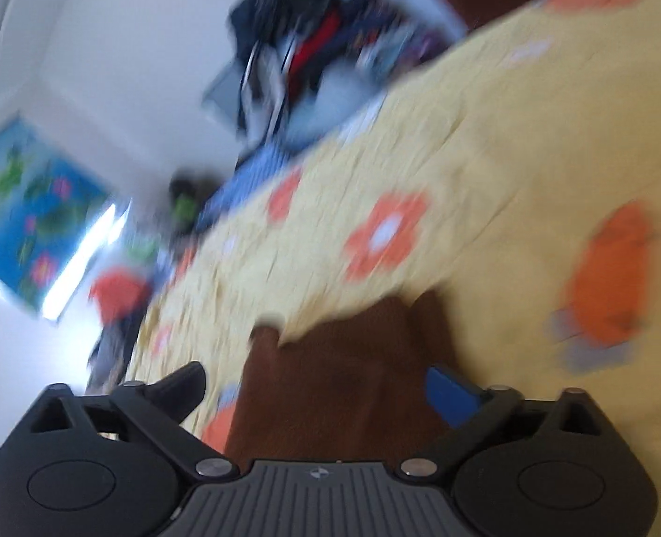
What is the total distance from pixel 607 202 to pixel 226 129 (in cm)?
261.8

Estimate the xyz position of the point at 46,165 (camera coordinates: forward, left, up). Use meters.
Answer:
(1.983, 2.223, 0.844)

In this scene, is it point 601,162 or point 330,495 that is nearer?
point 330,495

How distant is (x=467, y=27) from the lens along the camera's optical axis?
164.3 centimetres

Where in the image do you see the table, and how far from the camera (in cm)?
(309,282), 35.2 cm

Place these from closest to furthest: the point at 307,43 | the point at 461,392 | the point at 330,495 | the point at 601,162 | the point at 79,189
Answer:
the point at 330,495, the point at 461,392, the point at 601,162, the point at 307,43, the point at 79,189

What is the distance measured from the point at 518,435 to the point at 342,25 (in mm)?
2012

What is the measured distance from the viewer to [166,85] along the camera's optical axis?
6.992 ft

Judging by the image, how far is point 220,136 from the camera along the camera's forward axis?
95.47 inches

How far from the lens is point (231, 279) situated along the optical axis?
0.55 metres

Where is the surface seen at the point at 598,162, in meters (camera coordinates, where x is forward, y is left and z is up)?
(0.162, -0.167, 0.068)

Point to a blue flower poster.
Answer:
[18, 204]

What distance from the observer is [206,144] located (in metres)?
2.49

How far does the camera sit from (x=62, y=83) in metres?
2.04

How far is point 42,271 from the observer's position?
1.80m

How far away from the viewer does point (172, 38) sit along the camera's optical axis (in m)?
1.86

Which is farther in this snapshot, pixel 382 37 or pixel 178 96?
pixel 178 96

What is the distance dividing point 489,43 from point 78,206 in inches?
108.54

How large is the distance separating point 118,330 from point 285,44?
1584mm
